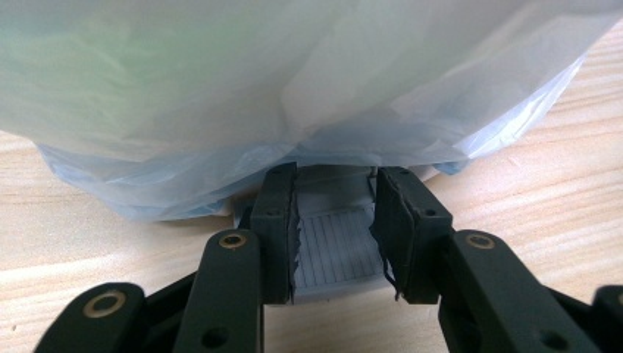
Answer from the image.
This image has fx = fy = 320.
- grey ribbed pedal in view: Yes.
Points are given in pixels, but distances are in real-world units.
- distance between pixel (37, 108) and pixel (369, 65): 2.8 inches.
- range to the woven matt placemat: Not in view.
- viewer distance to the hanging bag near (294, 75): 2.8 inches.
